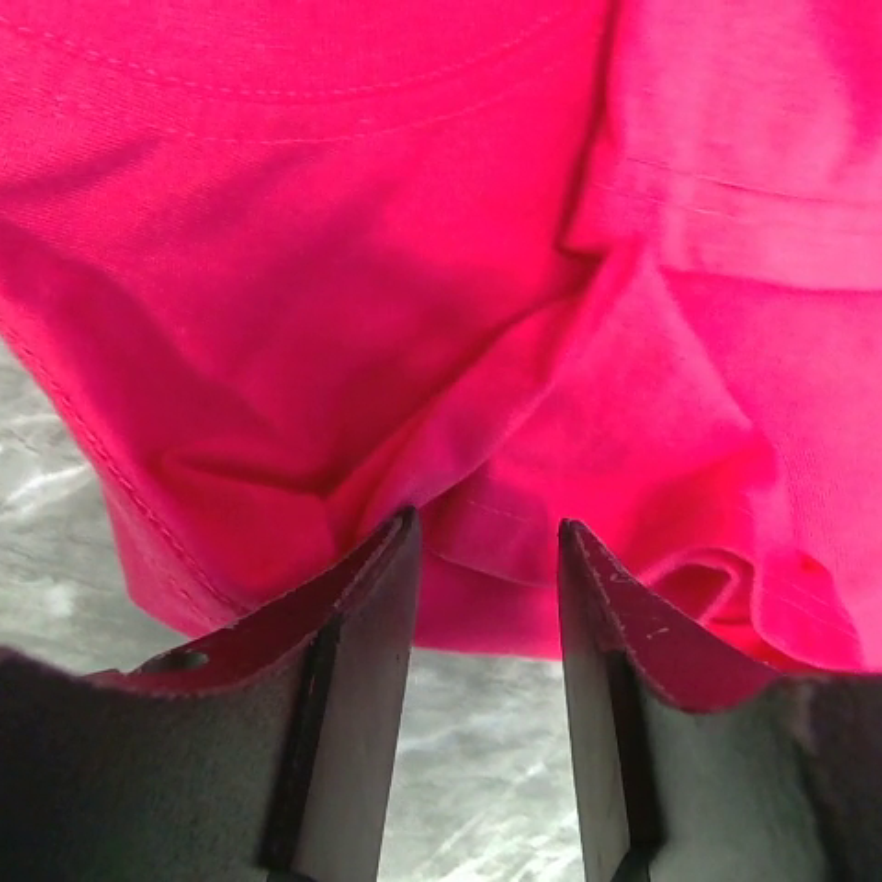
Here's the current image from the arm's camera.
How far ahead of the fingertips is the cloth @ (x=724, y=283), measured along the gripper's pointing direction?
5.6 cm
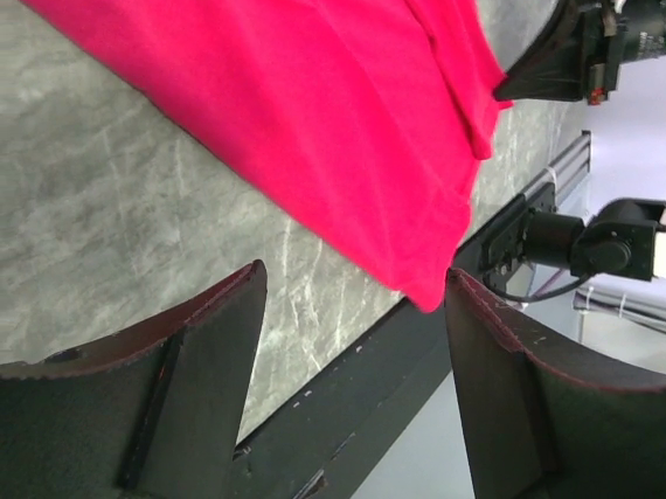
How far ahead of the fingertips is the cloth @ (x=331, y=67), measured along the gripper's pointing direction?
15.1 cm
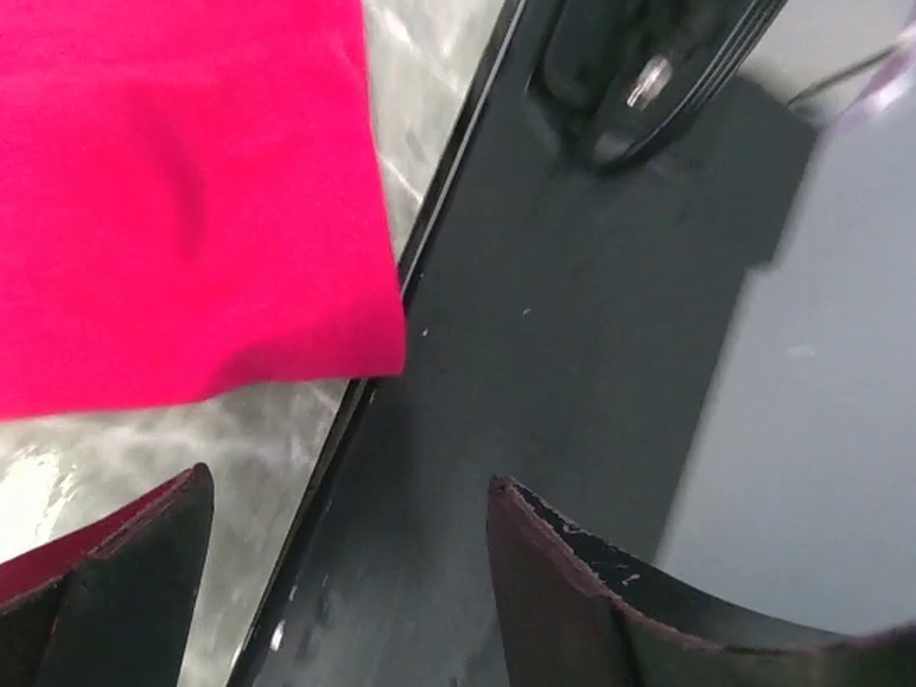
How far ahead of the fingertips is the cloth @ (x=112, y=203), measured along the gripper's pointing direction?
8.5 cm
